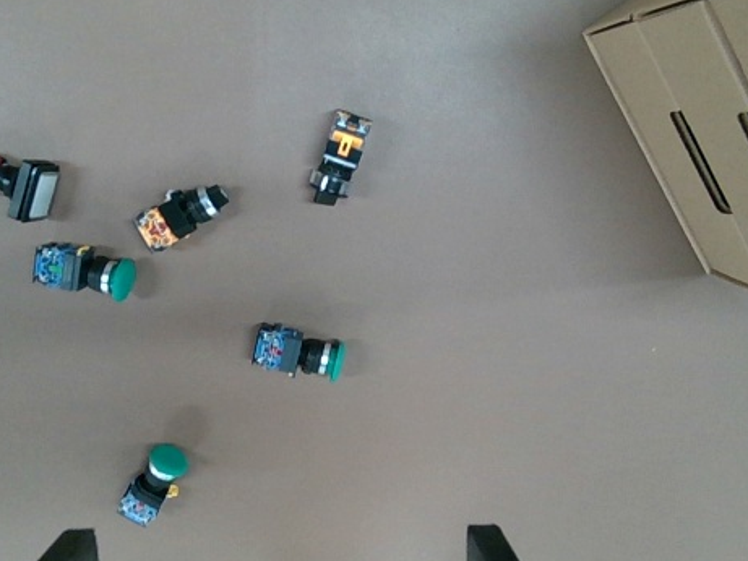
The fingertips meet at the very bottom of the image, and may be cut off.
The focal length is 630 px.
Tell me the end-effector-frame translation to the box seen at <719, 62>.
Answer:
The TCP reaches the box seen at <719, 62> after a tool-frame translation of 0.242 metres right, 0.179 metres up and 0.217 metres forward.
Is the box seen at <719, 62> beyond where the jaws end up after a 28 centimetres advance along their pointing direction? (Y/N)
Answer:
N
